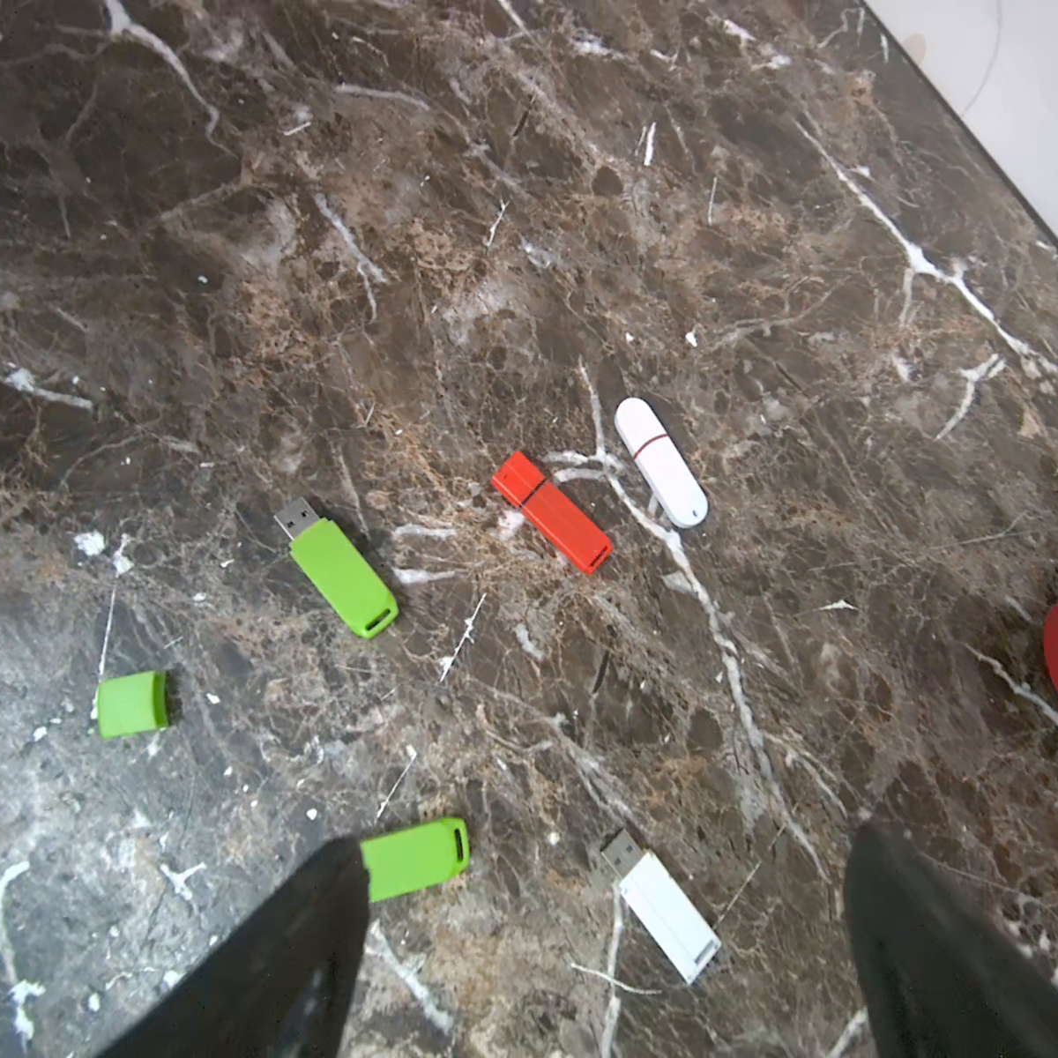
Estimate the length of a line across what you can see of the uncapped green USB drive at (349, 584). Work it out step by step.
Actual size ≈ 5.7 cm
Opposite edges: (286, 506), (385, 628)
Size in the image = sqrt((385 - 286)^2 + (628 - 506)^2) = 157 px
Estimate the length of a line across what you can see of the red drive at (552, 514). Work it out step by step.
Actual size ≈ 5.6 cm
Opposite edges: (502, 464), (602, 563)
Size in the image = sqrt((602 - 502)^2 + (563 - 464)^2) = 141 px
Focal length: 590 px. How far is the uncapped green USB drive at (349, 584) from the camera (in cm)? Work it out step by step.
Depth = focal length * actual size / size in the image = 590 * 5.7 / 157 = 21.4 cm
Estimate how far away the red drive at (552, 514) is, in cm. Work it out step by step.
Depth = focal length * actual size / size in the image = 590 * 5.6 / 141 = 23.4 cm
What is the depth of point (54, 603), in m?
0.20
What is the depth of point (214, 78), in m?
0.26
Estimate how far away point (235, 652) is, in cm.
21.3
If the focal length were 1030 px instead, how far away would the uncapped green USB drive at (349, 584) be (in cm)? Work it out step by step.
Depth = focal length * actual size / size in the image = 1030 * 5.7 / 157 = 37.4 cm
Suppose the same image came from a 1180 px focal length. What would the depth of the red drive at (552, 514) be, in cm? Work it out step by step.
Depth = focal length * actual size / size in the image = 1180 * 5.6 / 141 = 46.9 cm
